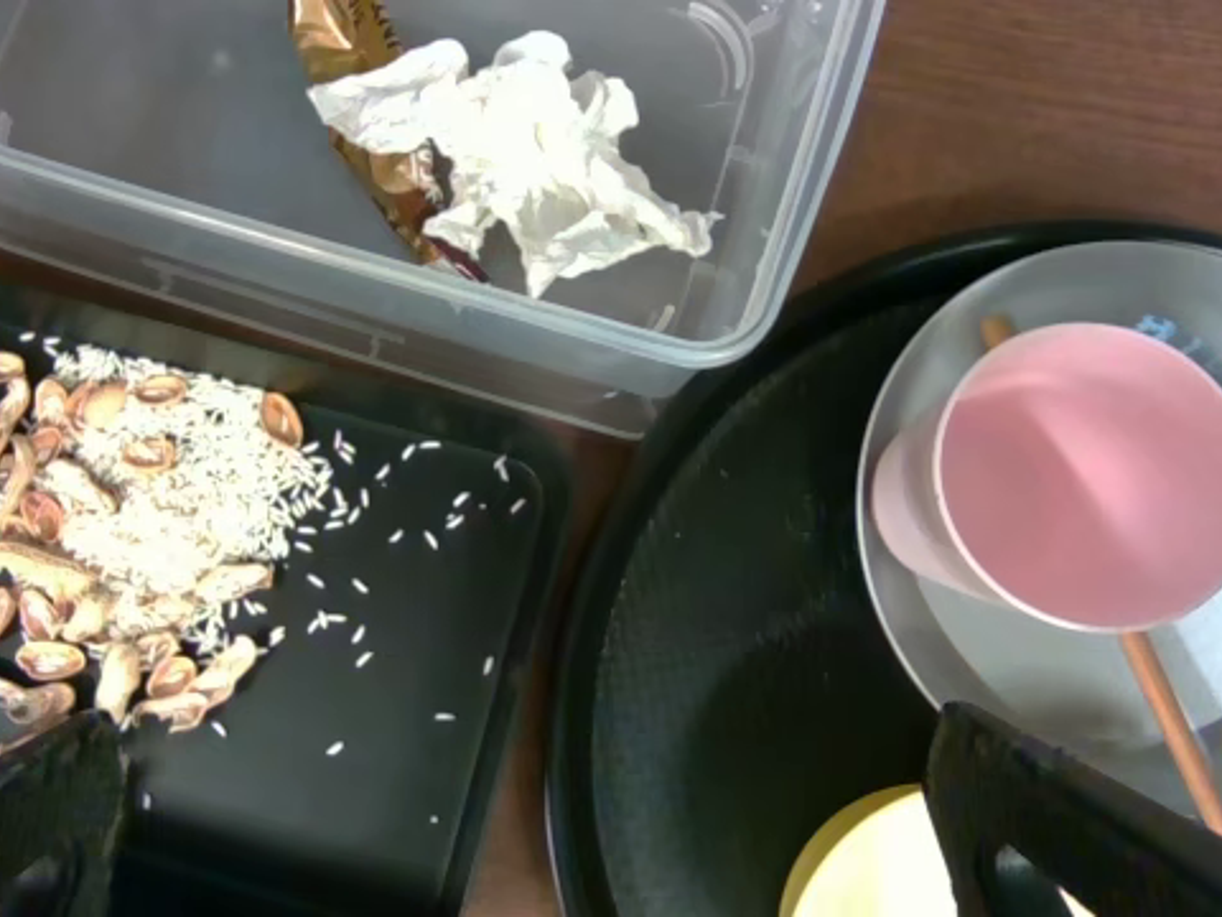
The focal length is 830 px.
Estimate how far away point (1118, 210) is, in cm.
30.9
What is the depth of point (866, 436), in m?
0.280
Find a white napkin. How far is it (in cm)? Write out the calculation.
Pixel: (523, 126)
Edge pixels: (435, 236), (607, 80)
Size in the image = √((607 − 435)² + (236 − 80)²) = 232 px
True size ≈ 7.9 cm
Depth = focal length × true size ÷ size in the image = 830 × 7.9 ÷ 232 = 28.3 cm
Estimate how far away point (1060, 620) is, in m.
0.198
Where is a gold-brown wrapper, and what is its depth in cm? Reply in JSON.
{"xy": [398, 187], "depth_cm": 28.6}
